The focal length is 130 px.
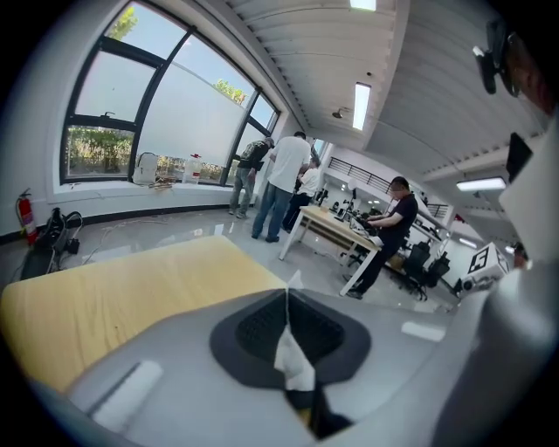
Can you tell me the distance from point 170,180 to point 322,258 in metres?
2.694

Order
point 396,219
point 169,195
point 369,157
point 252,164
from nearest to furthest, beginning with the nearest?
point 396,219 < point 169,195 < point 252,164 < point 369,157

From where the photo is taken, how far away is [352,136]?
2979 mm

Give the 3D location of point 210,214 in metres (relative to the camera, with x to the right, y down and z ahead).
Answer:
(-1.213, -0.138, 2.062)

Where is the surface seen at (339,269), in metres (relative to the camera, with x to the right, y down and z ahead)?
(0.963, 0.787, 2.032)

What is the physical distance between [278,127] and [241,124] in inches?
41.25

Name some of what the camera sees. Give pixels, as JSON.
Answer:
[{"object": "large dark-framed window", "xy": [165, 113]}, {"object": "long ceiling lights", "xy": [360, 105]}]

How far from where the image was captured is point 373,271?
51.90 inches

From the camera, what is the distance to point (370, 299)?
1567mm

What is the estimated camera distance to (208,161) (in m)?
2.016

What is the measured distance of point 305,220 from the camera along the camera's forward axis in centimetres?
307.7

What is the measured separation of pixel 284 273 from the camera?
58.20 inches

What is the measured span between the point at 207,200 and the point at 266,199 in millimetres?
1092

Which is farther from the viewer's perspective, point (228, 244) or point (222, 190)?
point (222, 190)

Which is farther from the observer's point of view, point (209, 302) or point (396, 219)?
point (396, 219)

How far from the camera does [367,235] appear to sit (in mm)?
1261

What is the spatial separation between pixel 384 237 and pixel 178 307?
5.468ft

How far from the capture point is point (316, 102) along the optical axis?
2.218m
